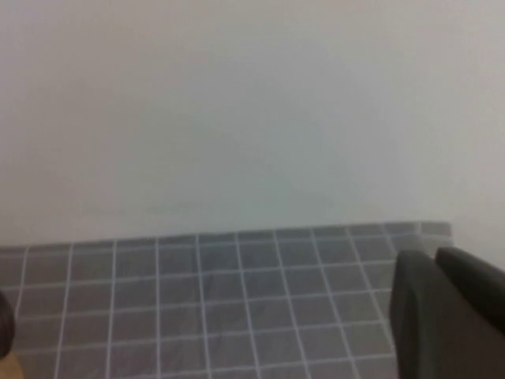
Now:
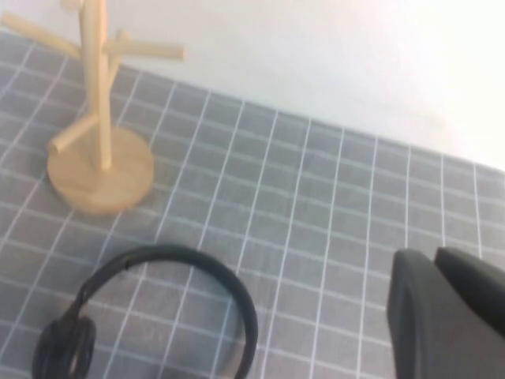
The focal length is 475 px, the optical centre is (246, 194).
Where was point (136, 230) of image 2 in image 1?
out of view
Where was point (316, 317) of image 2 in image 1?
out of view
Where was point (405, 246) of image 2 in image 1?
[348, 347]
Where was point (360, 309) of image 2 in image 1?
out of view
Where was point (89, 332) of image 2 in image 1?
out of view
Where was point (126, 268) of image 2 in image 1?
out of view
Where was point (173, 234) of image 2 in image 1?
out of view
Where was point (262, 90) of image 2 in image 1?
[133, 223]
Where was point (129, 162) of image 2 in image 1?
out of view
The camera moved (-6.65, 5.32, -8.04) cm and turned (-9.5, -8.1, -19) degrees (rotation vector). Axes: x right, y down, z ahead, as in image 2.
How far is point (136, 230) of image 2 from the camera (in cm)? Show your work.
Match in image 1: out of view, so can't triangulate
Depth by eye ≈ 53.3 cm
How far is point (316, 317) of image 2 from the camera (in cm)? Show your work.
Match in image 1: out of view, so can't triangulate
Depth by eye ≈ 51.5 cm
